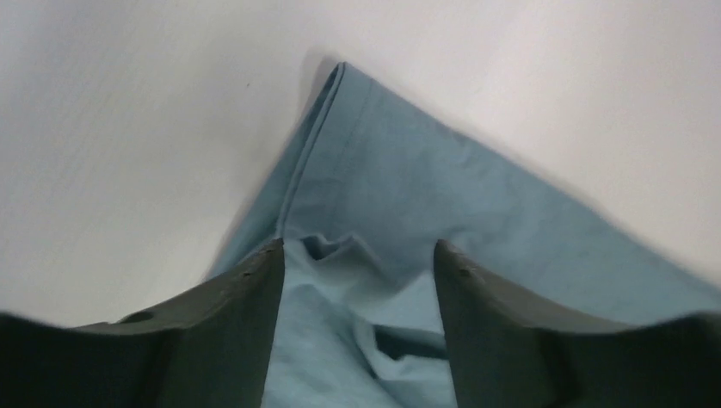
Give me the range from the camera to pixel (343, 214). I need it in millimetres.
215 millimetres.
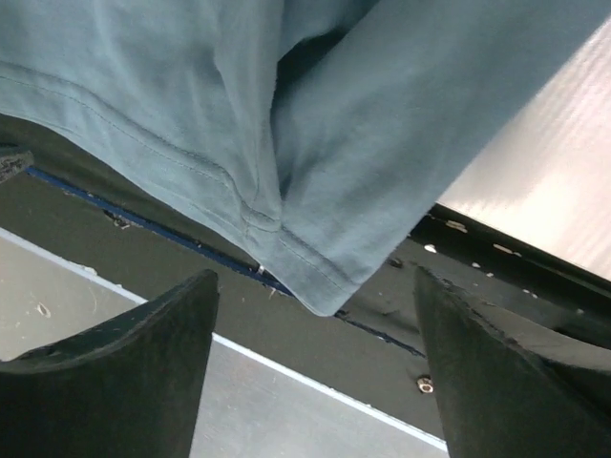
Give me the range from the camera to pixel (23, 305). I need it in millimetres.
317 millimetres.
